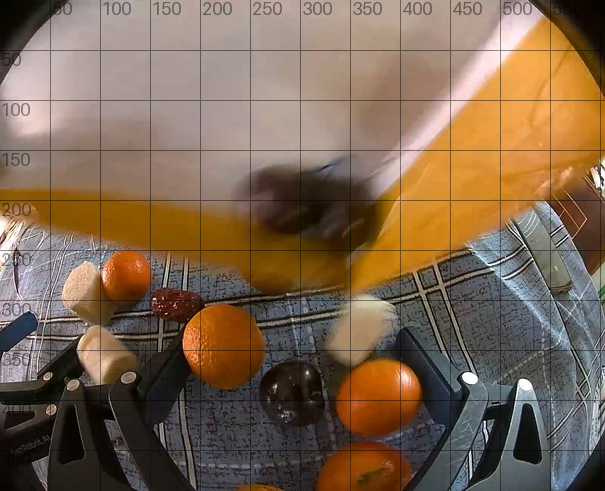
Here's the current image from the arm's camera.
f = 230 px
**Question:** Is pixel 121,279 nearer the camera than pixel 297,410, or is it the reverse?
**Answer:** pixel 297,410

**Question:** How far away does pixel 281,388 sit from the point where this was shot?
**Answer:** 0.082 m

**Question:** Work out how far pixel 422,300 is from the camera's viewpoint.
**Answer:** 0.123 m

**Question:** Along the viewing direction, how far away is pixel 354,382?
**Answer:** 0.077 m

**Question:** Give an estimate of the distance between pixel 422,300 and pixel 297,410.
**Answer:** 0.093 m

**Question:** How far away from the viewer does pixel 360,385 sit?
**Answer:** 0.074 m

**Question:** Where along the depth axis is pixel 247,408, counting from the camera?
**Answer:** 0.090 m

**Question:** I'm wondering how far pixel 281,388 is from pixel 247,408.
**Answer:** 0.026 m

